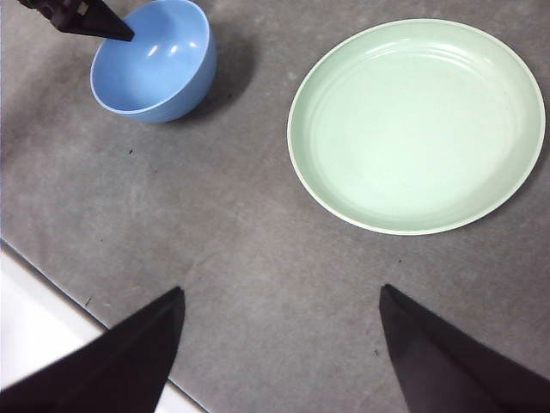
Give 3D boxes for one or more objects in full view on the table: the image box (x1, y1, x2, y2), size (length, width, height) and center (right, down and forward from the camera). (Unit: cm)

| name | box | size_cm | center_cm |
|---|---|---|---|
| light green plate | [288, 19, 545, 235] | [19.4, 19.1, 2.5] | [11.2, -7.0, 33.1] |

